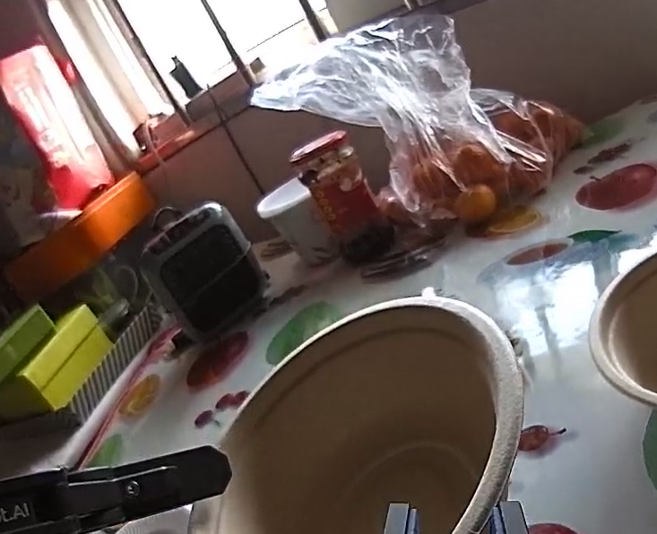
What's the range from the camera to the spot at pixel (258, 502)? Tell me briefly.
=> 19.3 centimetres from the camera.
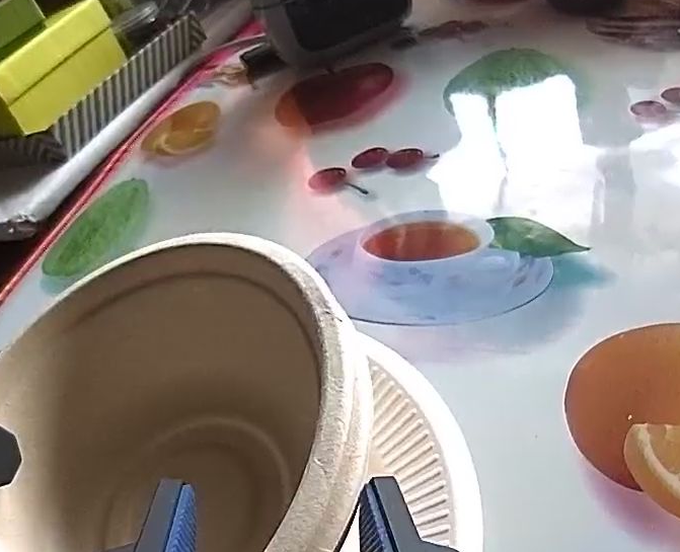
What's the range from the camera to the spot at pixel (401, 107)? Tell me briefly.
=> 35.8 centimetres from the camera.
